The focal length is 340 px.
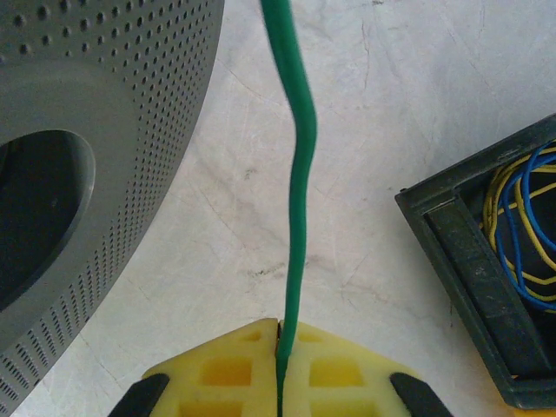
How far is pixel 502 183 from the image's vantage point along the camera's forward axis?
196 millimetres

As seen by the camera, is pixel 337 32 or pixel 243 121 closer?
pixel 243 121

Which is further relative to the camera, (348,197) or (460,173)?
(348,197)

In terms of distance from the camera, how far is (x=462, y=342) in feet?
0.653

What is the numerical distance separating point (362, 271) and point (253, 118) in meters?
0.112

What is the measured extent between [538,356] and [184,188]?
195 mm

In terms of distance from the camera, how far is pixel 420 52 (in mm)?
238

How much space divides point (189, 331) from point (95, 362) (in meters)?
0.047

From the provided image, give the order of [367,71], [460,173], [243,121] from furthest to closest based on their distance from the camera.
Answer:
[367,71], [243,121], [460,173]

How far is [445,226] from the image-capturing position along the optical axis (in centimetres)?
17.1

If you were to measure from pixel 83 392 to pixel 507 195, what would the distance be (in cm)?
24.6

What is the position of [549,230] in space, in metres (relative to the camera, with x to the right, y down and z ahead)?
(0.177, 0.013, 0.218)

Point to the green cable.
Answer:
(303, 174)

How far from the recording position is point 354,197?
20.7cm

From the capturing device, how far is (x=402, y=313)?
0.646ft

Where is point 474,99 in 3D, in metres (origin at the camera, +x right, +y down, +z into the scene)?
(0.141, -0.077, 0.237)

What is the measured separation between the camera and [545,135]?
14.3 centimetres

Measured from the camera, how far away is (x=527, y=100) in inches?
9.65
